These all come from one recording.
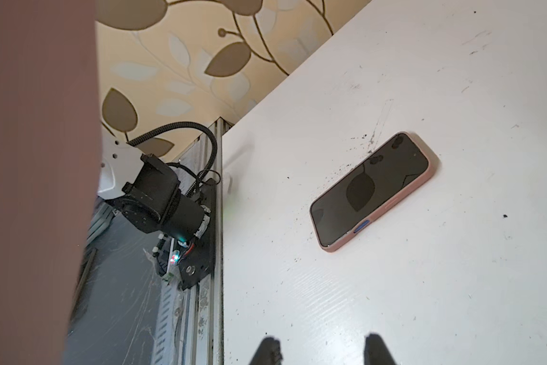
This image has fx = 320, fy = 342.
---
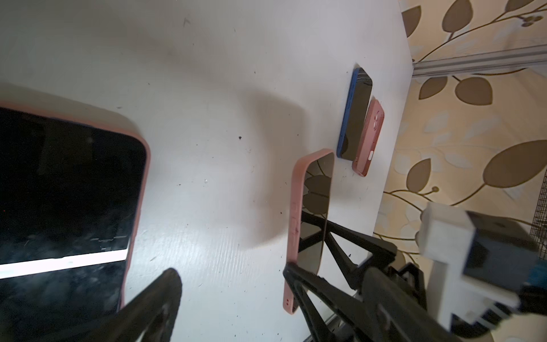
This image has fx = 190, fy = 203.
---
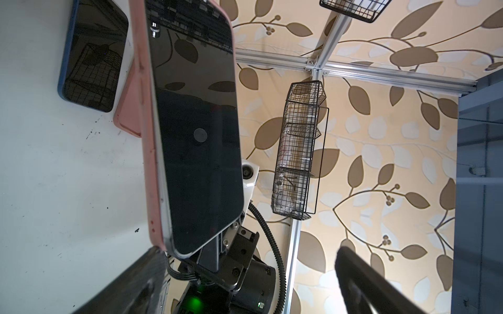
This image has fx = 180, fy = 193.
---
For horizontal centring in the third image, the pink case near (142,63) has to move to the right.
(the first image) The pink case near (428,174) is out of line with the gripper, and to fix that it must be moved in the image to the left.
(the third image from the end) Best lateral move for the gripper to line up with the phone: right.
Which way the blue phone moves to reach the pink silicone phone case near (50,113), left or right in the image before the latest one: left.
